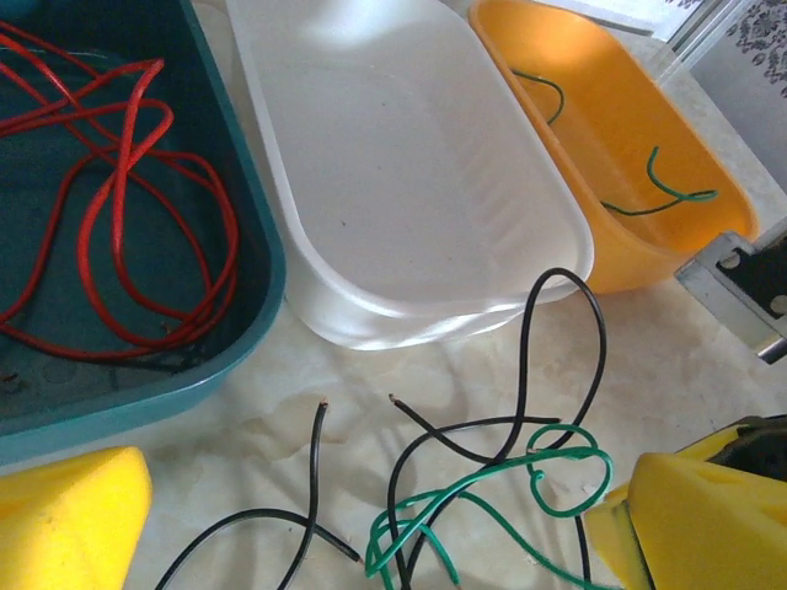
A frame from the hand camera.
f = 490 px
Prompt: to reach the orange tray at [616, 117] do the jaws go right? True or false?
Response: True

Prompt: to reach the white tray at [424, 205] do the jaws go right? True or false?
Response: True

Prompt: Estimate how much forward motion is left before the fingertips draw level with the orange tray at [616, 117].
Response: 37.0 cm

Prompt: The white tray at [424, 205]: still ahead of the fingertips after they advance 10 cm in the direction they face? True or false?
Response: True

